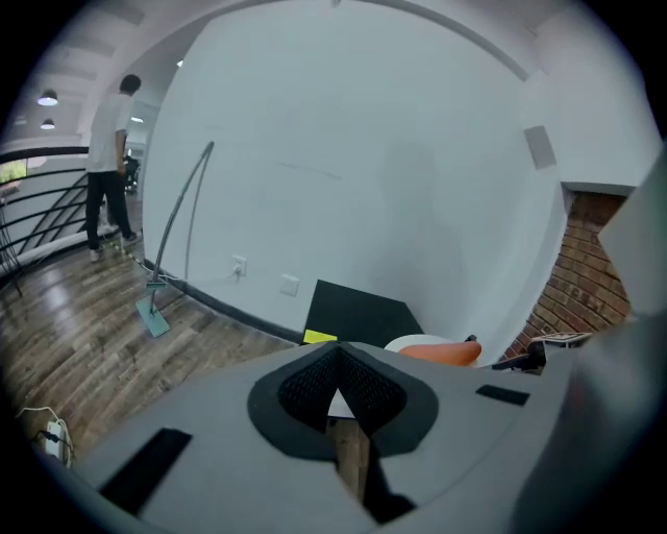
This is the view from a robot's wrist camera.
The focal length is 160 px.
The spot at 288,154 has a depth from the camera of 21.6 inches.
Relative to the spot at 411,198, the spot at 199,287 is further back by 9.3 inches.
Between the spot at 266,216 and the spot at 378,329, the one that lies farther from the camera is the spot at 266,216.
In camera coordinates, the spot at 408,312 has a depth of 24.5 inches.
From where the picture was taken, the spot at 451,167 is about 19.8 inches away.
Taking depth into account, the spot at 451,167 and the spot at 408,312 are 25.4 inches apart.
